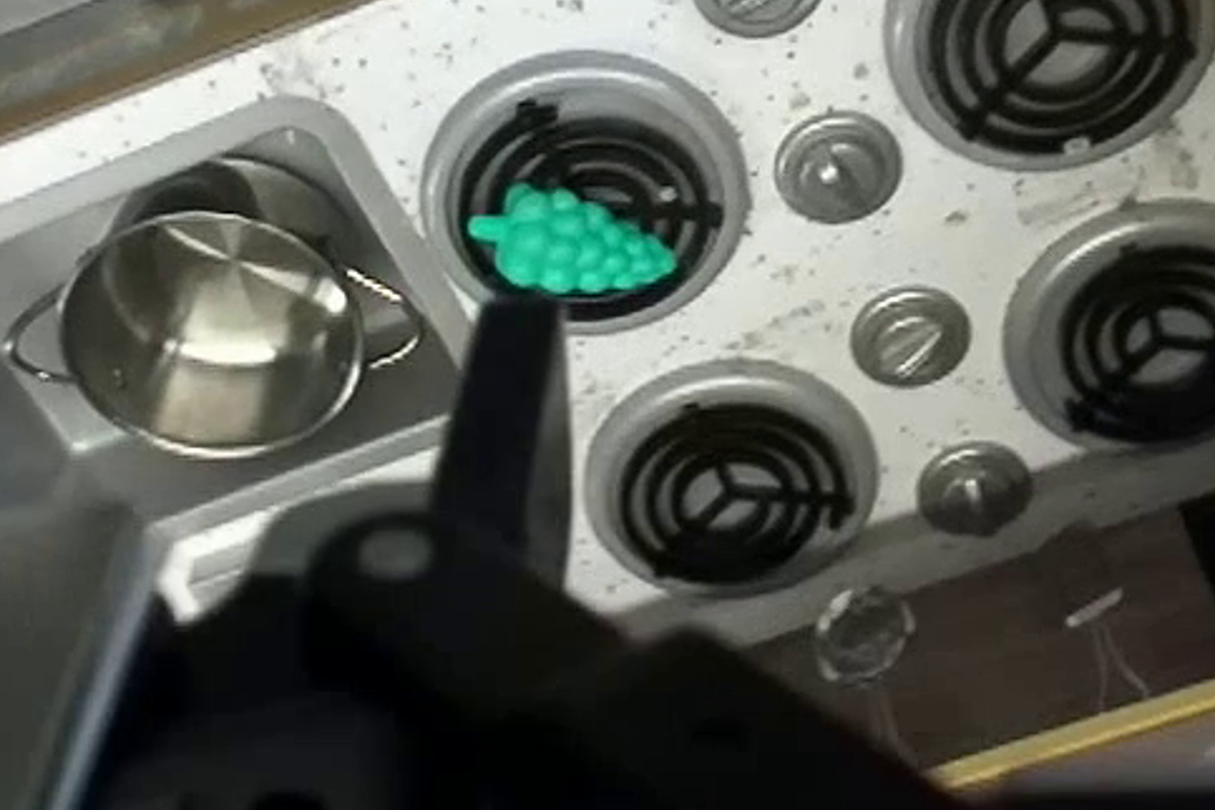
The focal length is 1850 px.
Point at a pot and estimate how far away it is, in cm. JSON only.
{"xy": [212, 330], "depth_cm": 80.6}
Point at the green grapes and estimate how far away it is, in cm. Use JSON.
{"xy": [569, 237], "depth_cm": 71.4}
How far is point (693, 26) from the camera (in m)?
0.722
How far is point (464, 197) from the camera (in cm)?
74.6
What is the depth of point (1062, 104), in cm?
73.4
